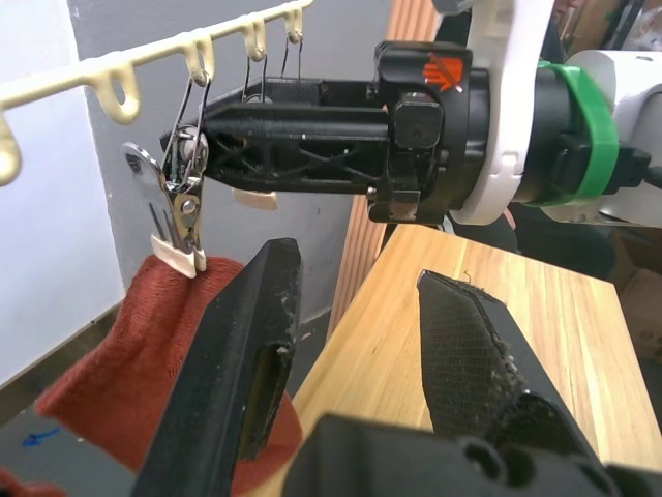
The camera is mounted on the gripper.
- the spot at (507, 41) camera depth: 11.2 centimetres.
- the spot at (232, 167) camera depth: 12.4 centimetres.
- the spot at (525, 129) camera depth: 11.7 centimetres.
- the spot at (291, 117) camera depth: 11.8 centimetres.
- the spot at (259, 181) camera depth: 12.5 centimetres.
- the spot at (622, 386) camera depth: 38.9 centimetres.
